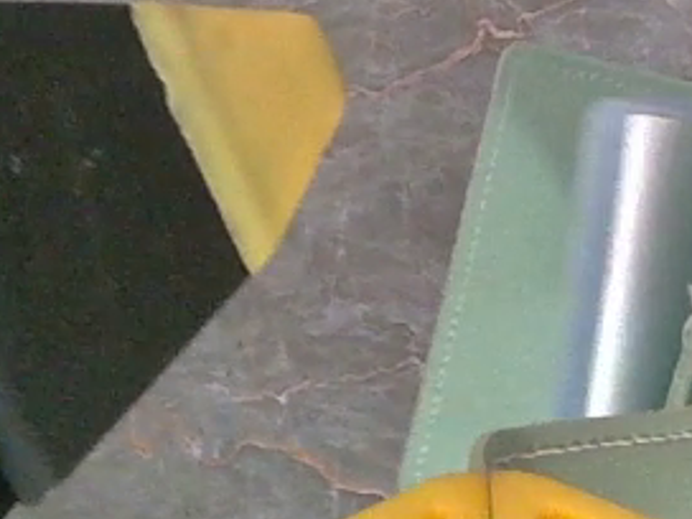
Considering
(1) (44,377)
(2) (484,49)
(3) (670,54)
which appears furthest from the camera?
(2) (484,49)

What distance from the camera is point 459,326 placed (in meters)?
0.213

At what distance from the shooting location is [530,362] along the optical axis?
7.96 inches

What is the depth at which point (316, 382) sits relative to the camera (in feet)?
0.965

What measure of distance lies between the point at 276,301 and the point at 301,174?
0.170 meters

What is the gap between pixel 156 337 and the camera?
0.404 ft

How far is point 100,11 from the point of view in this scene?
0.116m

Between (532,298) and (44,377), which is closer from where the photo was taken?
(44,377)

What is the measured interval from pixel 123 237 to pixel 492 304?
10.5cm

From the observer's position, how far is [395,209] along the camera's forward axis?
277 millimetres

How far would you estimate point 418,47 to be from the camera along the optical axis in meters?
0.273

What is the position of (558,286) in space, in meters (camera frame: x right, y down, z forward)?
(0.042, 0.005, 0.197)

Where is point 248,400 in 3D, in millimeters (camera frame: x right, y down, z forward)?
(-28, 41, 311)

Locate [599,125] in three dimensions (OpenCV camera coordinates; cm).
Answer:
(5.0, -2.6, 19.1)

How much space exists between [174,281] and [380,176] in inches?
6.39

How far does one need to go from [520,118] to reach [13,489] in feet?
0.418

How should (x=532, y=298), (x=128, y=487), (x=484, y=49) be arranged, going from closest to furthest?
(x=532, y=298) → (x=484, y=49) → (x=128, y=487)

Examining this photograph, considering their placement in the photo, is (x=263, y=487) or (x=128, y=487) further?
(x=128, y=487)

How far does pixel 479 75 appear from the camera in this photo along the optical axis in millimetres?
259

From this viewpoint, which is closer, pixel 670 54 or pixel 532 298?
pixel 532 298

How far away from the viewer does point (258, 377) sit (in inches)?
12.17

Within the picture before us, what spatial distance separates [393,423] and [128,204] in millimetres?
169

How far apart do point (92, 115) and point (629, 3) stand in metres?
0.157
